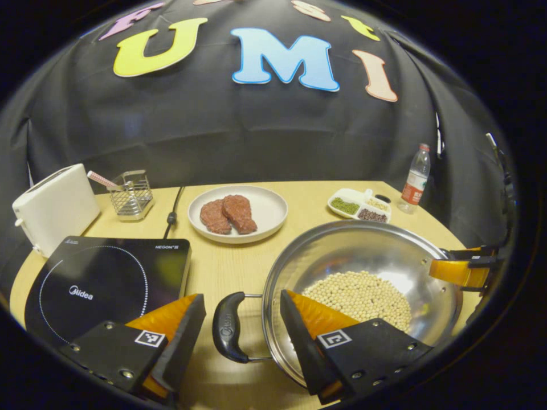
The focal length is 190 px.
How far does the camera sit from the induction cooktop at column 107, row 285, in inches?

around 5.1 inches

depth from camera for the wooden table at column 232, row 265
In inches, please.

around 10.7 inches

I'd like the distance from the camera to the pot at column 363, row 262. In inches, please.

around 9.9 inches

depth from camera for the point at column 201, row 107
In inches, please.

around 17.3 inches

